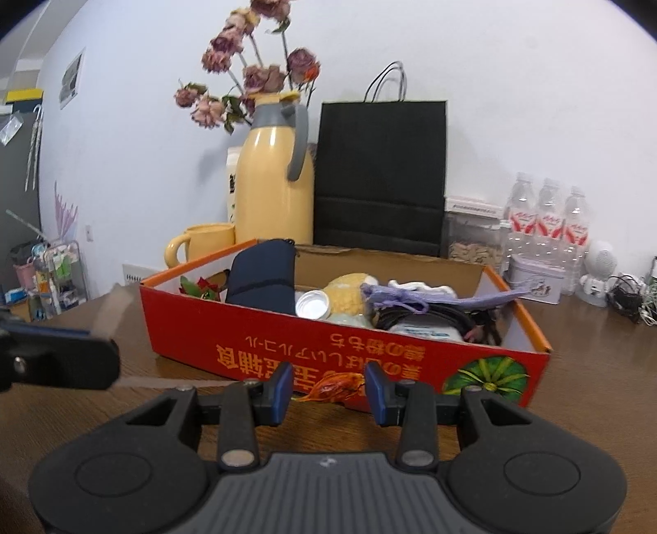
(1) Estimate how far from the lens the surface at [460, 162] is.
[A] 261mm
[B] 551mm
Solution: B
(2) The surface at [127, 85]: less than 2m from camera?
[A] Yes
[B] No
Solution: A
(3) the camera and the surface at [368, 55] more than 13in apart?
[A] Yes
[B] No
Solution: A
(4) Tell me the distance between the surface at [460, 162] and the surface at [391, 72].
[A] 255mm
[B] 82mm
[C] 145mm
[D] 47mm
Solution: A
